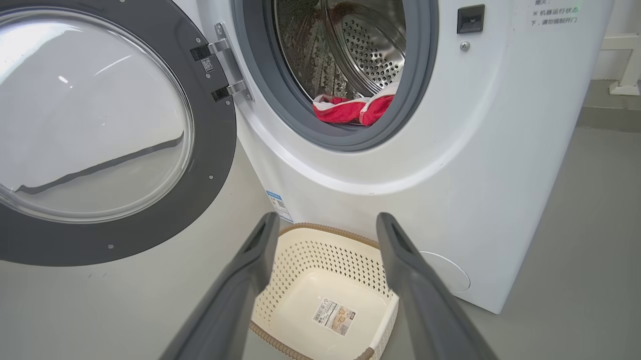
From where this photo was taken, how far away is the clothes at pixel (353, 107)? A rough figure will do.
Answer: 46cm
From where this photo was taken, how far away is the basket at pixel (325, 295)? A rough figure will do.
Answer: 54cm
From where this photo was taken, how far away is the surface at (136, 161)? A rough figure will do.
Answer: 45cm
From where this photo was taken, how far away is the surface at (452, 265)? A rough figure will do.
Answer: 41cm
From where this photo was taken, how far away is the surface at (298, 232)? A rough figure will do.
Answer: 56cm
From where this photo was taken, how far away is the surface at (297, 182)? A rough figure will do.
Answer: 56cm
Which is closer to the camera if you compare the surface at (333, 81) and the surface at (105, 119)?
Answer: The surface at (105, 119)
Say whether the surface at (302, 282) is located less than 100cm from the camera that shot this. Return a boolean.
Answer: True
